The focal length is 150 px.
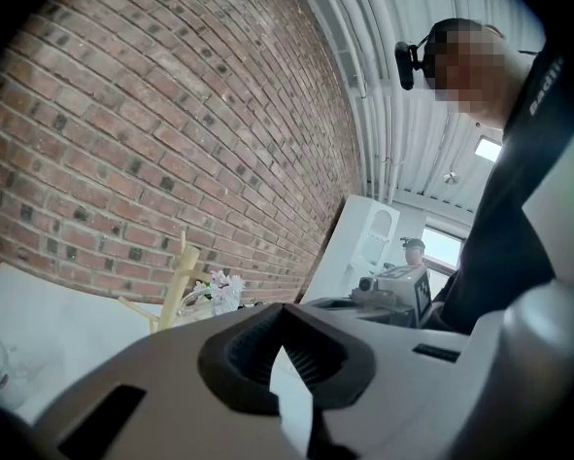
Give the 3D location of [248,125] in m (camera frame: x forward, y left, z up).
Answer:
(0.486, 0.146, 0.401)

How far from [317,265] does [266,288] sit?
0.759m

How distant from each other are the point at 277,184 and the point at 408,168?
2.338 m

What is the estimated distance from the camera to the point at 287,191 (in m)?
0.786

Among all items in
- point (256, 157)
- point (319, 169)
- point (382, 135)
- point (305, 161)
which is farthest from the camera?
point (382, 135)

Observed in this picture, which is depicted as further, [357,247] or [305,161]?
[357,247]

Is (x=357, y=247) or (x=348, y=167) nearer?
(x=357, y=247)

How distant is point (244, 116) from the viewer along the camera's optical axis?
1.506 ft

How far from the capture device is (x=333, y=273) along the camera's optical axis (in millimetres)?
1269

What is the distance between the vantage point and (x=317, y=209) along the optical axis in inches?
44.46

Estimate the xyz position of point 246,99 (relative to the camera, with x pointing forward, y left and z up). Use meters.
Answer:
(0.435, 0.149, 0.493)

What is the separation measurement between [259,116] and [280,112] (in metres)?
0.130

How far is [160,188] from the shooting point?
0.336 m

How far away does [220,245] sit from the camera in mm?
562

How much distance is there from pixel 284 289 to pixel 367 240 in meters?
0.908

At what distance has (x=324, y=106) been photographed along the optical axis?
81.2 cm

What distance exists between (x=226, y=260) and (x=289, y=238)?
0.453 m

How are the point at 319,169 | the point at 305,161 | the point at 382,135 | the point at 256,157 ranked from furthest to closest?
the point at 382,135, the point at 319,169, the point at 305,161, the point at 256,157

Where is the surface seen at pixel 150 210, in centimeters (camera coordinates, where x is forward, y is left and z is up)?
(32.7, 39.5, 5.9)

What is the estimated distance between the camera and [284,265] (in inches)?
39.50

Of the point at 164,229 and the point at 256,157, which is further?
the point at 256,157

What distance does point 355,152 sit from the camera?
1508mm

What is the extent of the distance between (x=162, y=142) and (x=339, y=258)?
1.393 m
